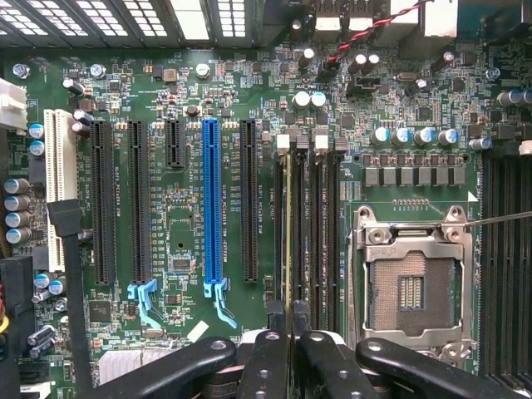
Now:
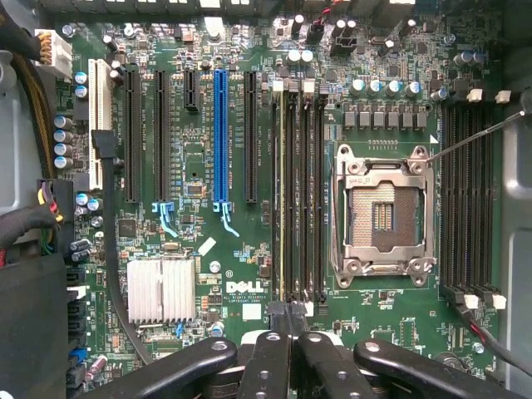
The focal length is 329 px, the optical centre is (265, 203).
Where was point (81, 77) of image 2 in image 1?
[37, 130]
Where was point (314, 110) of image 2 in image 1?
[327, 165]
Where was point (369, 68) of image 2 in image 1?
[394, 111]
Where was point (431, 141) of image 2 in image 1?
[470, 199]
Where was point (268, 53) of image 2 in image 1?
[269, 94]
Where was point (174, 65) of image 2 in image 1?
[154, 111]
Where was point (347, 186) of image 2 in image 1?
[367, 259]
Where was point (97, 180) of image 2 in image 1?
[59, 260]
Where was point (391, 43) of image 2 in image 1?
[424, 83]
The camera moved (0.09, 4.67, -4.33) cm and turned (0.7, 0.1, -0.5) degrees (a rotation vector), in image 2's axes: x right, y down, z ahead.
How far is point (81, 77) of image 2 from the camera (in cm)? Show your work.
Match in image 1: (37, 130)
Lens distortion: small
Without the rotation = (37, 130) rotated by (-0.7, -0.1, 0.5) degrees = (37, 132)
Shift in y = 132 − 77 = 55 px
Pixels from centre = 132 − 203 = -71 px
Depth = (focal length × move down − pixels from centre × move ahead) ÷ shift = (329 × 4.67 − (-71) × (-4.33)) ÷ 55 = (1536.43 − 307.43) ÷ 55 = 1229 ÷ 55 = 22.3 cm
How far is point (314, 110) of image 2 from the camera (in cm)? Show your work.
Match in image 1: (327, 165)
Lens distortion: small
Without the rotation = (327, 165) rotated by (-0.7, -0.1, 0.5) degrees = (327, 170)
Shift in y = 170 − 110 = 60 px
Pixels from centre = 170 − 203 = -33 px
Depth = (focal length × move down − pixels from centre × move ahead) ÷ shift = (329 × 4.67 − (-33) × (-4.33)) ÷ 60 = (1536.43 − 142.89) ÷ 60 = 1393.54 ÷ 60 = 23.2 cm
